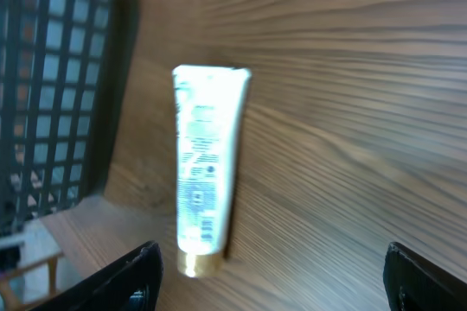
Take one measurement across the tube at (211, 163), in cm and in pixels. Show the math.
True span ≈ 21.6 cm
Edges: (211, 66), (211, 275)
Span in the image = 275 - 66 = 209 px
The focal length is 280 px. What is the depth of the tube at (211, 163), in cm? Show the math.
Distance = focal length × true span / span in the image = 280 × 21.6 / 209 = 28.9 cm
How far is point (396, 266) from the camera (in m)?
0.086
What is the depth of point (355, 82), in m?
0.229
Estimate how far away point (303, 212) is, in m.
0.261
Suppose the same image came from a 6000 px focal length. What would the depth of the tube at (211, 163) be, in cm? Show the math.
Distance = focal length × true span / span in the image = 6000 × 21.6 / 209 = 620.1 cm
